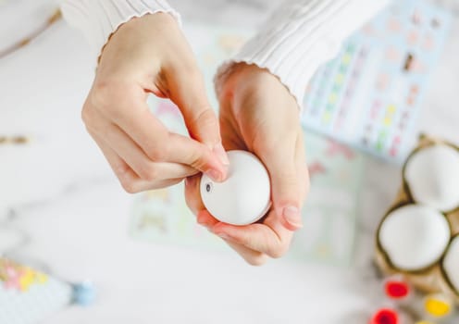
| distance from the white eggshell @ [239, 191] to the point at [210, 267] | 7.7 in |
| camera range to the point at [385, 81] | 32.8 in |
| 3D distance between the point at [332, 126] and the point at [385, 81] | 2.7 in |
